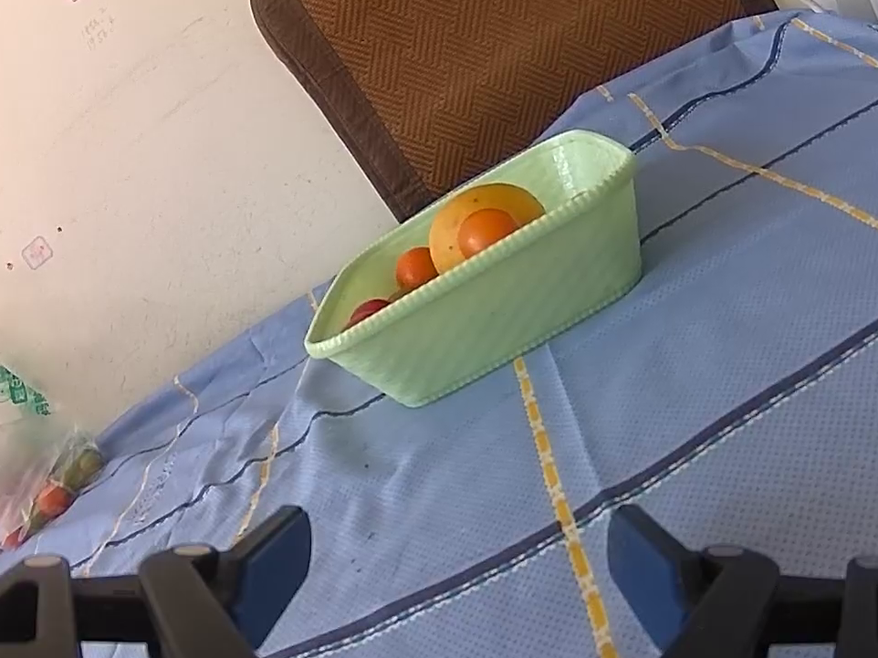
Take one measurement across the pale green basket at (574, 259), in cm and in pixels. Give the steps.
Real span ≈ 14.8 cm
Edges: (336, 361), (633, 187)
Span in pixels = √((633 - 336)² + (361 - 187)²) = 344 px
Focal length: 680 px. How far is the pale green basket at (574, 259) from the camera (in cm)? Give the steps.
Distance from the camera = focal length · real span / span in pixels = 680 · 14.8 / 344 = 29.3 cm
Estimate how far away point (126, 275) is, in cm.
59.2
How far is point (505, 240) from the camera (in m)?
0.266
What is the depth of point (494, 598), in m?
0.191
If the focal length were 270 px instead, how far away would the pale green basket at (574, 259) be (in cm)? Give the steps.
Distance from the camera = focal length · real span / span in pixels = 270 · 14.8 / 344 = 11.6 cm
